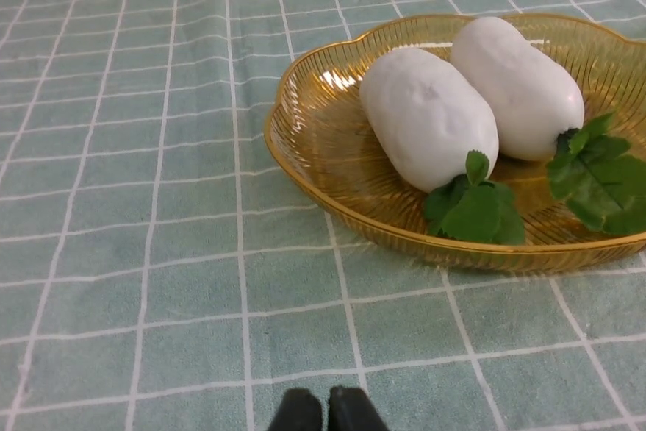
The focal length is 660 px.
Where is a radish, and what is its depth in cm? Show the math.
Location: (432, 122)
Opposite edges: (380, 143), (477, 91)
Apparent span = √((477 - 380)² + (143 - 91)²) = 110 px
Physical span ≈ 5.6 cm
Distance from the camera = focal length · physical span / apparent span = 660 · 5.6 / 110 = 33.6 cm
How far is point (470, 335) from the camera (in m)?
0.289
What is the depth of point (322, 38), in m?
0.531
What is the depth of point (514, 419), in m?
0.256
